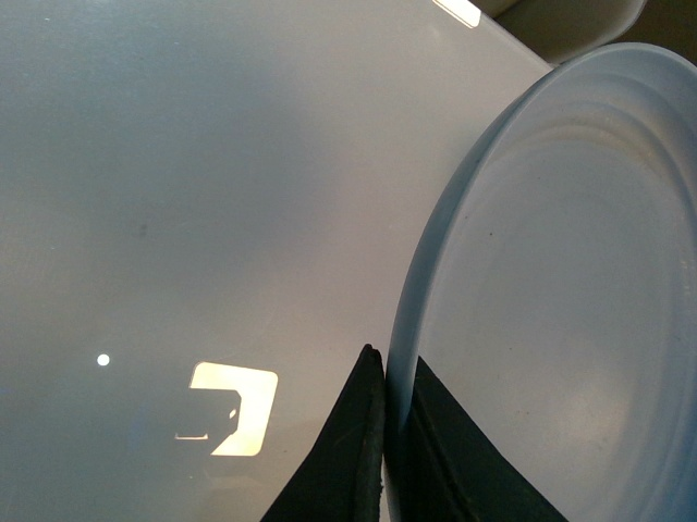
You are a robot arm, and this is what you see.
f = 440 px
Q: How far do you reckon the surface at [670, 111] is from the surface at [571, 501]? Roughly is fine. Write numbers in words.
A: Fourteen centimetres.
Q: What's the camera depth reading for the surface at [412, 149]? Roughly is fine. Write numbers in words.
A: Forty-four centimetres.
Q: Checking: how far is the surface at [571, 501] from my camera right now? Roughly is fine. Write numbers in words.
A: Fifteen centimetres.
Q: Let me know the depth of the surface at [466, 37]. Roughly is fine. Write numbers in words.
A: Forty-nine centimetres.
